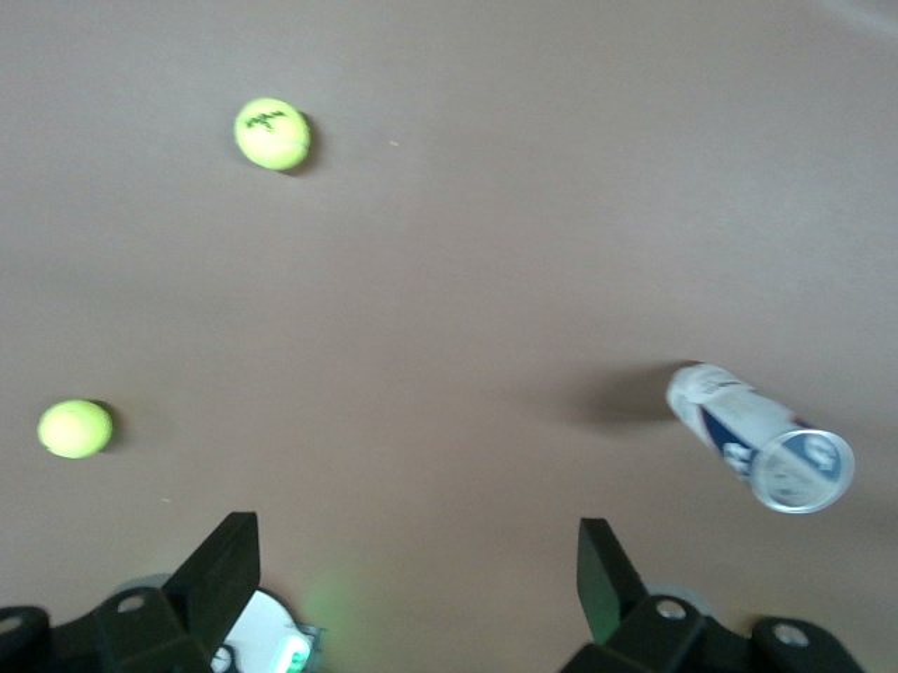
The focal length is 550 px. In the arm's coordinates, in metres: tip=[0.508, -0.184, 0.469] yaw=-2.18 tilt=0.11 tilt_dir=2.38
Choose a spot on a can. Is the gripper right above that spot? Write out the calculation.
Can: at (796, 466)
Where the gripper would land: (451, 313)
Offset right in the image ≈ 0.283 m
Offset up in the image ≈ -0.096 m
Image right, in the arm's axes = (cos(yaw), sin(yaw)) = (cos(-2.18), sin(-2.18)) = (-0.572, -0.820)
Image up, in the arm's axes = (-sin(yaw), cos(yaw)) = (0.820, -0.572)
Move = offset right × image right + offset up × image up = 0.283 × (-0.572, -0.820) + (-0.096) × (0.820, -0.572) = (-0.241, -0.177) m
Goal = tip + move = (0.508, -0.184) + (-0.241, -0.177) = (0.267, -0.361) m
Length of the move = √((-0.241)² + (-0.177)²) = 0.299 m
Lined up (within 0.02 m)? 0.299 ≥ 0.02, so no
